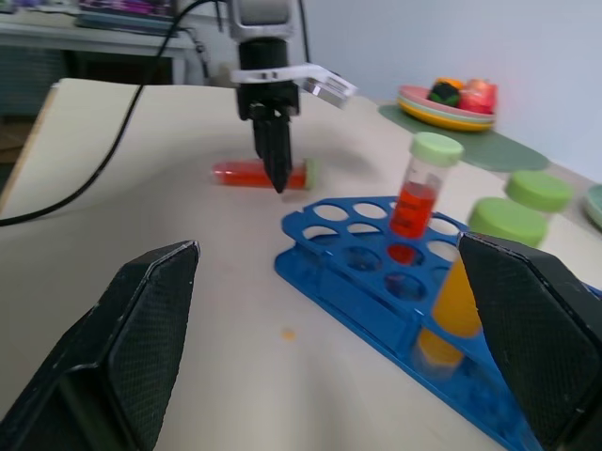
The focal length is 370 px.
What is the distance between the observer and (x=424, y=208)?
0.276 meters

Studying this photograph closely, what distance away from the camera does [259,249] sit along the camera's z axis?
316 millimetres

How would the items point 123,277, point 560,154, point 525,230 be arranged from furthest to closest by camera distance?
point 560,154, point 525,230, point 123,277

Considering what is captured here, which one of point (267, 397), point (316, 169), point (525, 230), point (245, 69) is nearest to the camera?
point (525, 230)

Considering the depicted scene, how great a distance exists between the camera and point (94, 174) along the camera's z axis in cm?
36.4

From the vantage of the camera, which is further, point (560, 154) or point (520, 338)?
point (560, 154)

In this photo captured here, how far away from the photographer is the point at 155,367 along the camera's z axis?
70 millimetres

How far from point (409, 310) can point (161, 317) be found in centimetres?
17.8

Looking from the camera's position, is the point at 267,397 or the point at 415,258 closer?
the point at 267,397

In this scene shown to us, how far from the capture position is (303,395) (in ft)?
0.687

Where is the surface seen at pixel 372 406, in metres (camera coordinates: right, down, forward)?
(0.044, 0.102, 0.211)

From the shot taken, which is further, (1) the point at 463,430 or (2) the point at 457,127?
(2) the point at 457,127

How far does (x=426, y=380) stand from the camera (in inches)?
8.89

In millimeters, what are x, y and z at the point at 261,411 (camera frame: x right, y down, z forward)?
(-18, 98, 197)

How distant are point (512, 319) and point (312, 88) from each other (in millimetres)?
309

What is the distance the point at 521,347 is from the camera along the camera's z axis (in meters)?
0.074

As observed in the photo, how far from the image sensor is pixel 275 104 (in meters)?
0.345

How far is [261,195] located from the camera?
391 millimetres

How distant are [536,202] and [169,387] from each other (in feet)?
0.698

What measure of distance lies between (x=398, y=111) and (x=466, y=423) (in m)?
0.703

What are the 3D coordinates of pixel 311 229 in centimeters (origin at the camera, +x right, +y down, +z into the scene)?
(1.4, 0.3, 31.4)

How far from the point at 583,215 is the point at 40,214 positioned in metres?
0.619

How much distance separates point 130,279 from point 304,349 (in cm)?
18.3
